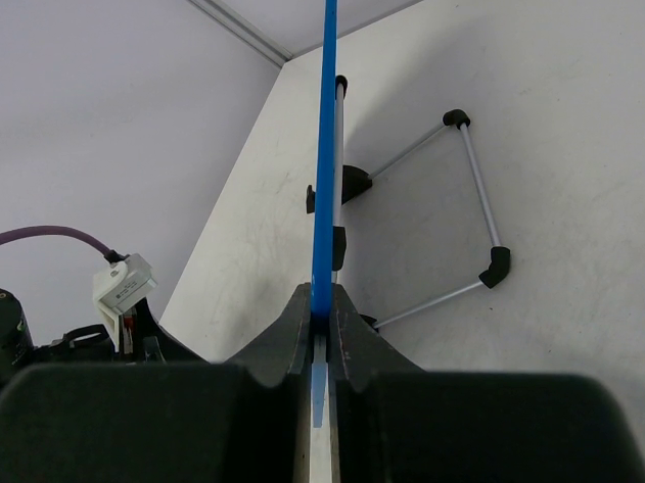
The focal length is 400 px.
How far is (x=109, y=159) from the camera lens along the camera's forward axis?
2.361ft

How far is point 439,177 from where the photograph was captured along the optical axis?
318mm

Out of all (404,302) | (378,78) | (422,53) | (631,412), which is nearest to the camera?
(631,412)

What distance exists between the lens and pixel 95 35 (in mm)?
670

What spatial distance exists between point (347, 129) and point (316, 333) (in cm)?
40.1

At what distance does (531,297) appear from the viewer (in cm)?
22.2

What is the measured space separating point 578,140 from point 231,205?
56.5 centimetres

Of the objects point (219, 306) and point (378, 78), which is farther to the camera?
point (219, 306)

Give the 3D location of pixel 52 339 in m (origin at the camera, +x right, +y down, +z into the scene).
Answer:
(-0.501, 0.182, 0.732)

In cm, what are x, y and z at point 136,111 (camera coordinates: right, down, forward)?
(-33.8, -23.5, 72.4)

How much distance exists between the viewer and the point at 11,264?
0.682 m

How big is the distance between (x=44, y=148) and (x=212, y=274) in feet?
1.173

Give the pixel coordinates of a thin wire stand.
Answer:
(482, 200)

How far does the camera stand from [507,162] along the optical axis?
0.271 m

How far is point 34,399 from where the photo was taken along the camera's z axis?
0.032 m

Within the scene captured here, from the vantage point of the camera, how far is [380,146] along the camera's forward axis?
0.403m

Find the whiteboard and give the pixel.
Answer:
(324, 151)

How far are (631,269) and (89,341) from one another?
396 mm

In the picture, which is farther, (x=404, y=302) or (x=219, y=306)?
(x=219, y=306)
